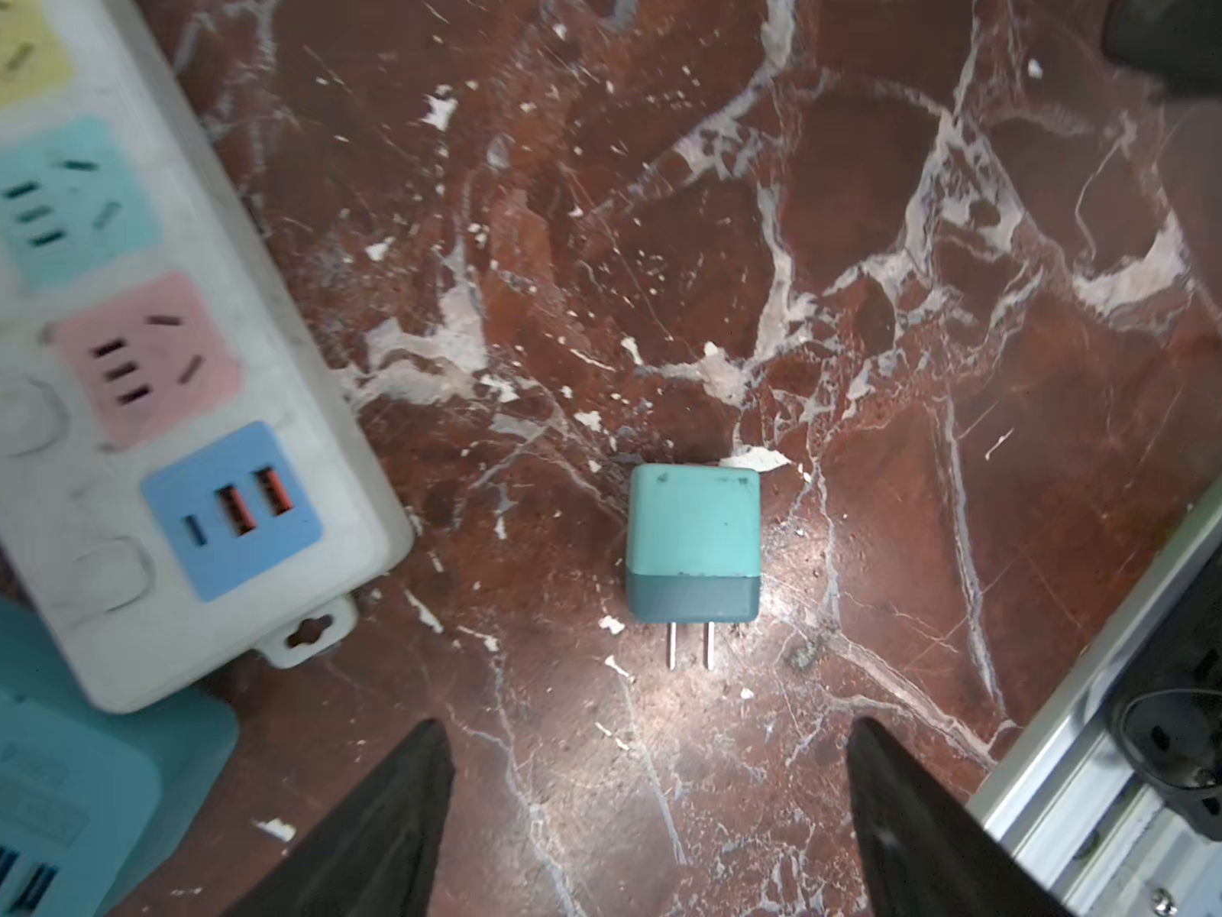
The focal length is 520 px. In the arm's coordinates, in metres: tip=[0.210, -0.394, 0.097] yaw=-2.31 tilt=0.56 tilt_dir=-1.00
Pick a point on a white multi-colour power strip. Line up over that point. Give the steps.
White multi-colour power strip: at (141, 418)
Where the gripper would land: (605, 632)
Gap right in the picture ~ -0.123 m
Gap up in the picture ~ 0.064 m
Picture right, in the arm's axes = (cos(yaw), sin(yaw)) = (cos(-2.31), sin(-2.31)) = (-0.674, -0.739)
Picture up, in the arm's axes = (-sin(yaw), cos(yaw)) = (0.739, -0.674)
Move = gap right * picture right + gap up * picture up = -0.123 * (-0.674, -0.739) + 0.064 * (0.739, -0.674) = (0.130, 0.048) m
New position = tip + move = (0.210, -0.394) + (0.130, 0.048) = (0.340, -0.346) m
Length of the move = sqrt(0.130**2 + 0.048**2) = 0.139 m
Lined up already (within 0.02 m)? 0.139 >= 0.02, so no
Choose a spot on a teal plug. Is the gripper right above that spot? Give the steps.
Teal plug: at (696, 504)
Where the gripper would land: (605, 632)
Gap right in the picture ~ 0.026 m
Gap up in the picture ~ 0.041 m
Picture right, in the arm's axes = (cos(yaw), sin(yaw)) = (cos(-2.31), sin(-2.31)) = (-0.674, -0.739)
Picture up, in the arm's axes = (-sin(yaw), cos(yaw)) = (0.739, -0.674)
Move = gap right * picture right + gap up * picture up = 0.026 * (-0.674, -0.739) + 0.041 * (0.739, -0.674) = (0.013, -0.047) m
New position = tip + move = (0.210, -0.394) + (0.013, -0.047) = (0.223, -0.441) m
Length of the move = sqrt(0.013**2 + (-0.047)**2) = 0.049 m
Lined up (within 0.02 m)? 0.049 >= 0.02, so no
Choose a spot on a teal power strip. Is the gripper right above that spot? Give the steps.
Teal power strip: at (59, 791)
Where the gripper would land: (605, 632)
Gap right in the picture ~ -0.138 m
Gap up in the picture ~ -0.023 m
Picture right, in the arm's axes = (cos(yaw), sin(yaw)) = (cos(-2.31), sin(-2.31)) = (-0.674, -0.739)
Picture up, in the arm's axes = (-sin(yaw), cos(yaw)) = (0.739, -0.674)
Move = gap right * picture right + gap up * picture up = -0.138 * (-0.674, -0.739) + (-0.023) * (0.739, -0.674) = (0.076, 0.117) m
New position = tip + move = (0.210, -0.394) + (0.076, 0.117) = (0.286, -0.277) m
Length of the move = sqrt(0.076**2 + 0.117**2) = 0.140 m
Lined up (within 0.02 m)? 0.140 >= 0.02, so no
